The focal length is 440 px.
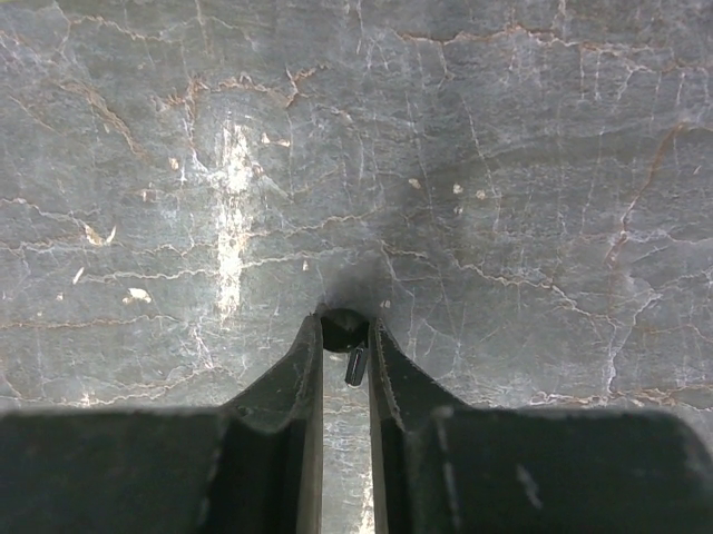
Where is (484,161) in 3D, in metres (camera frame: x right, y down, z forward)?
(0.039, -0.032, 0.130)

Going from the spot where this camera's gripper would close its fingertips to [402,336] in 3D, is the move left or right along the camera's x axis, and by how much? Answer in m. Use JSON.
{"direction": "right", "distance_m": 0.019}

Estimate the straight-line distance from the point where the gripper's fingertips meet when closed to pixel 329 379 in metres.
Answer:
0.03

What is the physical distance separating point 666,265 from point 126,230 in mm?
178

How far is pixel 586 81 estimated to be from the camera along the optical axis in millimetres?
120

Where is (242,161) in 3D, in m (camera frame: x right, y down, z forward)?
(-0.035, -0.033, 0.136)

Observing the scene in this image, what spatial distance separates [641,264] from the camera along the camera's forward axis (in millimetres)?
136

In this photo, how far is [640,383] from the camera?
151mm

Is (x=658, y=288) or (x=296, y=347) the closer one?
(x=296, y=347)

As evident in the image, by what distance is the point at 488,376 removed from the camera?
6.13 inches

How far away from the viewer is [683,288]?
13.8 cm

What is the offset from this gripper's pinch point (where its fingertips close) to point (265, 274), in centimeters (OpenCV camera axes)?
(-2.8, -1.9, 0.0)

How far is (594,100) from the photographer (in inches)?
4.77

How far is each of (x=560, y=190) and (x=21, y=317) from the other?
19.8 cm

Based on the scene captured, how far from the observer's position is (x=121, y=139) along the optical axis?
0.451 feet

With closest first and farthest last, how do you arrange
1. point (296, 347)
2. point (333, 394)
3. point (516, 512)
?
point (516, 512), point (296, 347), point (333, 394)

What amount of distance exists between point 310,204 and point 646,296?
0.11 m

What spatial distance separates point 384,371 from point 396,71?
0.273ft

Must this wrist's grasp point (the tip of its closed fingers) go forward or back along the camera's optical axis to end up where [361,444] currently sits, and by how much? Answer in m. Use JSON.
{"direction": "forward", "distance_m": 0.023}

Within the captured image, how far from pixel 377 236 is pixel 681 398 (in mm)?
122

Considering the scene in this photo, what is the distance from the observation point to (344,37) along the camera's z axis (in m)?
0.12

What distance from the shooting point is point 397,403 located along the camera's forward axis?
79 mm

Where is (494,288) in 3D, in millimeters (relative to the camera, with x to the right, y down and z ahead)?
(46, 7, 144)

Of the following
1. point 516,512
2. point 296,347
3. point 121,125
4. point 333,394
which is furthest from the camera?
point 333,394

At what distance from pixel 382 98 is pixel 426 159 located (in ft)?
0.07

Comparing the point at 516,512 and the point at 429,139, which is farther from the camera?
the point at 429,139

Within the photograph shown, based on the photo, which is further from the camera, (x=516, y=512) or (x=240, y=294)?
(x=240, y=294)
